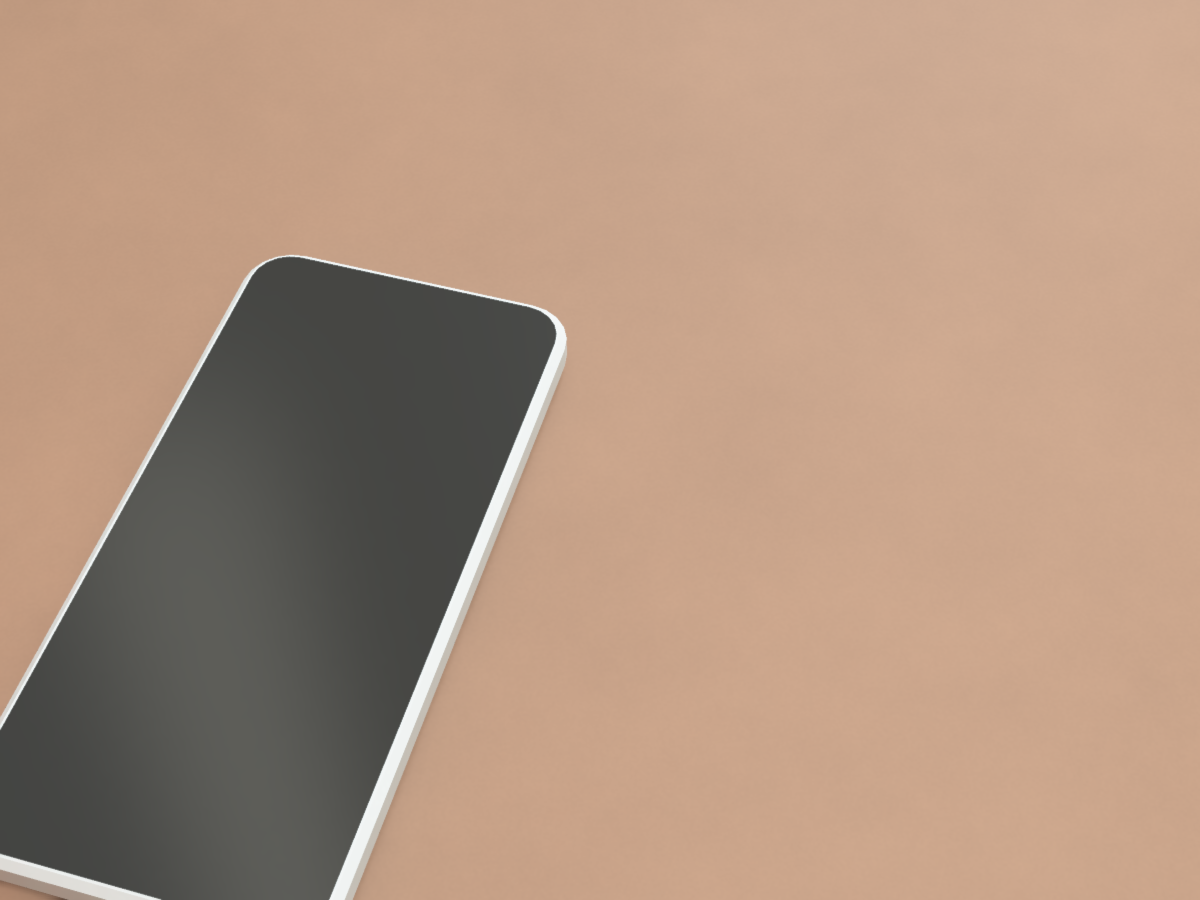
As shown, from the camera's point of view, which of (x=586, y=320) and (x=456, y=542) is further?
(x=586, y=320)

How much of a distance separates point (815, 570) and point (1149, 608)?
0.210ft

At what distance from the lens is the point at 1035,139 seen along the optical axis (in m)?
0.442

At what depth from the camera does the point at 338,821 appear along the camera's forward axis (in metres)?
0.324

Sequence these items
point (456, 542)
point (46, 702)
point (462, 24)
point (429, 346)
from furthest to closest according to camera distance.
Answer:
point (462, 24)
point (429, 346)
point (456, 542)
point (46, 702)

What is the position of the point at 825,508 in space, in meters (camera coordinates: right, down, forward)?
(0.045, 0.012, 0.376)

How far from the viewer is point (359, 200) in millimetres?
429

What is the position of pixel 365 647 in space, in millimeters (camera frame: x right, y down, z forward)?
(-43, 36, 346)

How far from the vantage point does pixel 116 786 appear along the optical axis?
328 mm

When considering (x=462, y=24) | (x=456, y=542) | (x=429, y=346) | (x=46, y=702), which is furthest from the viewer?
(x=462, y=24)

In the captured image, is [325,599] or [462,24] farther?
[462,24]

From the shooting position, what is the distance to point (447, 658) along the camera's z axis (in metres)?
0.351

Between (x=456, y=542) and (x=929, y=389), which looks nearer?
(x=456, y=542)

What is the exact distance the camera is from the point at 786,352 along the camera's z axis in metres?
0.401

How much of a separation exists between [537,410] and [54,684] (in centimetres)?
10.8

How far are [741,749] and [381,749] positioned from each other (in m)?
0.065

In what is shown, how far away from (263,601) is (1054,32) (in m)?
0.247

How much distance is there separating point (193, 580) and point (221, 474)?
0.025 m

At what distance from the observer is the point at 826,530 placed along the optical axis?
14.66 inches

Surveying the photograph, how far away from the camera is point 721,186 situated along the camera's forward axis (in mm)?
432

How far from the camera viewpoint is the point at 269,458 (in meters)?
0.373

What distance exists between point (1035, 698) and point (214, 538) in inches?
6.21

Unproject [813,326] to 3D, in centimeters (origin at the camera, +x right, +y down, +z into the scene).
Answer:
(4.6, -2.7, 40.6)
